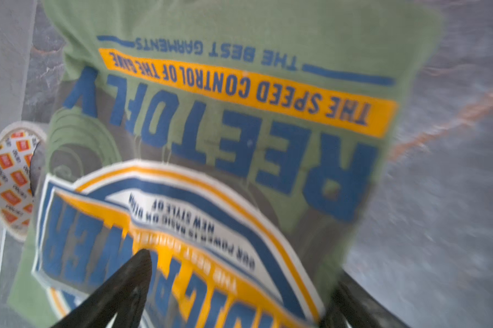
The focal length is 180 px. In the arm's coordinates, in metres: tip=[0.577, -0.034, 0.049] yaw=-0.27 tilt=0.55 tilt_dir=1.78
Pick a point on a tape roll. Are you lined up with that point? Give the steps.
Tape roll: pixel (19, 137)
Going straight down, the gripper lands at: (239, 240)
Offset right in the image ≈ -0.190 m
Offset up in the image ≈ 0.069 m
Image right, in the arm's axes = (cos(yaw), sin(yaw)) = (cos(-0.27), sin(-0.27)) = (0.964, -0.267)
Image up, in the arm's axes = (-sin(yaw), cos(yaw)) = (0.267, 0.964)
Move = offset right * image right + offset up * image up = -0.190 * (0.964, -0.267) + 0.069 * (0.267, 0.964) = (-0.165, 0.117) m
Target = tip + move = (0.577, -0.034) + (-0.165, 0.117) = (0.412, 0.083) m
Length of the move = sqrt((-0.165)^2 + 0.117^2) = 0.202 m
Lined up (within 0.02 m)? 0.202 >= 0.02, so no
